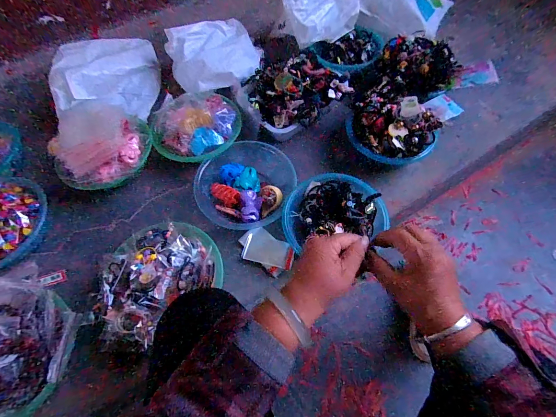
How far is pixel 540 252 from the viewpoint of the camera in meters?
0.837

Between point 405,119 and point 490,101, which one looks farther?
point 490,101

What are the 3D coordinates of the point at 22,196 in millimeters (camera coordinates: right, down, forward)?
(-601, -28, 655)

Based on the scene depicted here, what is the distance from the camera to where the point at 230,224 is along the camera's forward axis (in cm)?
66.8

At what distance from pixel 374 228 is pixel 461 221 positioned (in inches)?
18.44

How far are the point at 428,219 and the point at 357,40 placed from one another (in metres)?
0.615

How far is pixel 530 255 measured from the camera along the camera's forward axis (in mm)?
840

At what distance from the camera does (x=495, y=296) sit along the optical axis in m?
0.787

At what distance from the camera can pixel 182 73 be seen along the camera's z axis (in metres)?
0.852

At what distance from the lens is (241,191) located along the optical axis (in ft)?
2.262

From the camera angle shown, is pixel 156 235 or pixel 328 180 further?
pixel 328 180

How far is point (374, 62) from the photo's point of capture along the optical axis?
0.808 metres

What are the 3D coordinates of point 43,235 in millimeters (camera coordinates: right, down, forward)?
(-547, 63, 649)

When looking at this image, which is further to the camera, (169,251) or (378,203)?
(378,203)

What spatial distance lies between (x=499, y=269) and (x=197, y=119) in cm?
98.7

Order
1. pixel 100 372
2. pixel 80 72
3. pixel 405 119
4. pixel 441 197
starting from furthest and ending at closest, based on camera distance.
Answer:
pixel 441 197, pixel 80 72, pixel 405 119, pixel 100 372

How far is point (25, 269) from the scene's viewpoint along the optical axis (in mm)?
594

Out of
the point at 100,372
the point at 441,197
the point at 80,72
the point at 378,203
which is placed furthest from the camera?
the point at 441,197

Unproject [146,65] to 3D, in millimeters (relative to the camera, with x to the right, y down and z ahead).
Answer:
(-422, -461, 897)

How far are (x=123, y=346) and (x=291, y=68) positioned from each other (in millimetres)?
729

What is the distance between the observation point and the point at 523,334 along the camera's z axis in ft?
2.419

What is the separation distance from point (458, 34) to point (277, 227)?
99.3 cm

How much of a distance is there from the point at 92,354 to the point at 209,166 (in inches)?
17.88
